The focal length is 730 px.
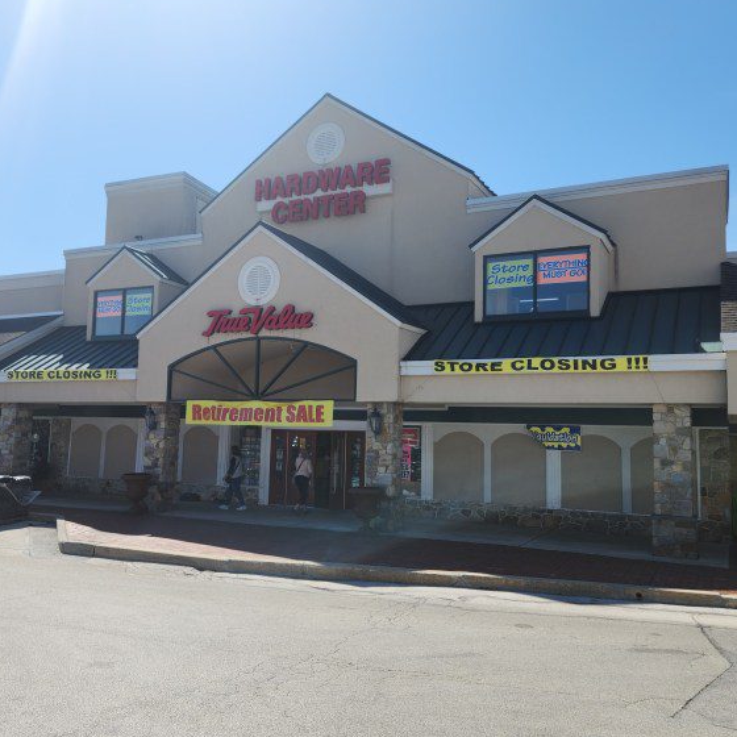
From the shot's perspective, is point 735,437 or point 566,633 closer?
point 566,633

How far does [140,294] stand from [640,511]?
50.1ft

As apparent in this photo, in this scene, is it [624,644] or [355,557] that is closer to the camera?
[624,644]

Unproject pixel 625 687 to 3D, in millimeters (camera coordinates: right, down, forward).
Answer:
(2345, 2911, 6678)

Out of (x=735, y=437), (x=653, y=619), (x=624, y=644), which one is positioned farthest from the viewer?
(x=735, y=437)

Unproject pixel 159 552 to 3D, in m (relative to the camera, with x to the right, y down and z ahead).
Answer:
(-3.92, 3.45, 13.63)

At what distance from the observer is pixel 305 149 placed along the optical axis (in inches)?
841

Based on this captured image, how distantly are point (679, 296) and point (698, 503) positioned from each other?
4.64 meters

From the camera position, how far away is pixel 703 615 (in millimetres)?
10180

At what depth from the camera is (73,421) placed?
24.3 meters

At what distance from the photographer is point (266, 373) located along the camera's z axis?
21.2m

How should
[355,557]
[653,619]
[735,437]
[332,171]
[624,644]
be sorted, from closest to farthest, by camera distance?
[624,644]
[653,619]
[355,557]
[735,437]
[332,171]

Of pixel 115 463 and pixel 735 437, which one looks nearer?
pixel 735 437

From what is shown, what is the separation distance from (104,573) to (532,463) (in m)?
10.3

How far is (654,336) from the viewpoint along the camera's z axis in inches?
585

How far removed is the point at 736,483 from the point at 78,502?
17684mm

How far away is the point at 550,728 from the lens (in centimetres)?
563

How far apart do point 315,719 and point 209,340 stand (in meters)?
13.6

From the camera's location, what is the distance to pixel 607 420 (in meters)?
17.0

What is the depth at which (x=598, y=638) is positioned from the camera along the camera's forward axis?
856 cm

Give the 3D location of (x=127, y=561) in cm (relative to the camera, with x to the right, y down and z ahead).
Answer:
(-457, 364, 1370)

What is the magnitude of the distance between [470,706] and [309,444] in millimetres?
15044

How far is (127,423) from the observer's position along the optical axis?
76.7 ft
